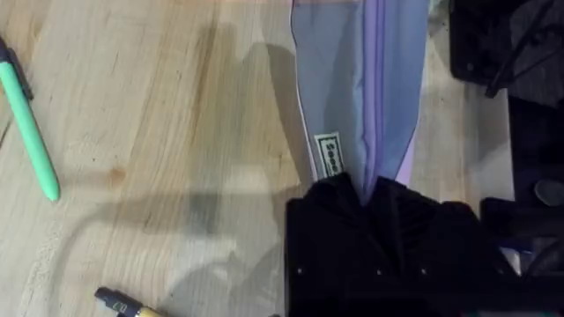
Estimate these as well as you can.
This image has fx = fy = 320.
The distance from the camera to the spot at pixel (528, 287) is 109 millimeters.
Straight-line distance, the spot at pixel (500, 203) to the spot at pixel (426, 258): 231 millimeters.
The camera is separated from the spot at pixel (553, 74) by 1557 millimeters.
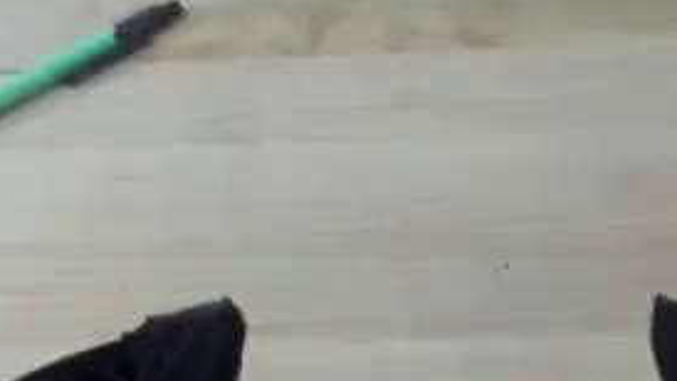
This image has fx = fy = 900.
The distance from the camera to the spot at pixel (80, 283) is 382 millimeters.
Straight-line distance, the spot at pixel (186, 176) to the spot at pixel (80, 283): 62 millimeters.
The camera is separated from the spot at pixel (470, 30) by 409 millimeters.
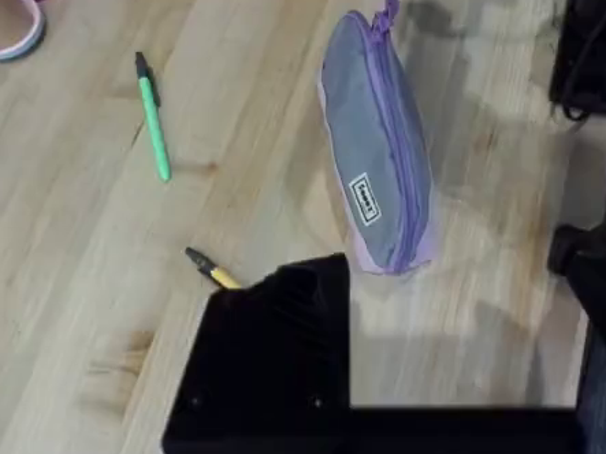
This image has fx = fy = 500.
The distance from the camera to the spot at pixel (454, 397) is 403 millimeters.
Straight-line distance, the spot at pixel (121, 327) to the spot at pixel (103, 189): 134 millimeters.
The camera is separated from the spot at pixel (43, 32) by 555 millimeters.
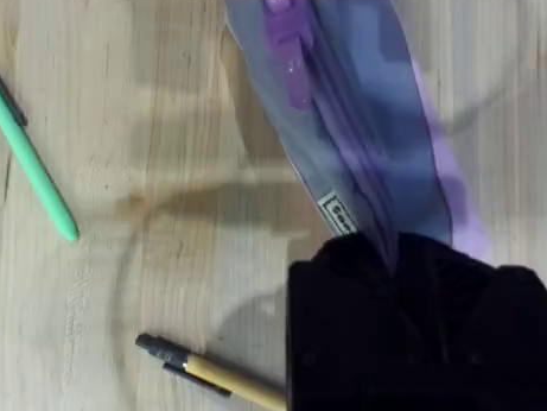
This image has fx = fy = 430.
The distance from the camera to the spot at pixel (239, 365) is 260 millimeters.
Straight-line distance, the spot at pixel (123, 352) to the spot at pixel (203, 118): 153 millimeters.
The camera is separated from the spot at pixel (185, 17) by 284 millimeters.
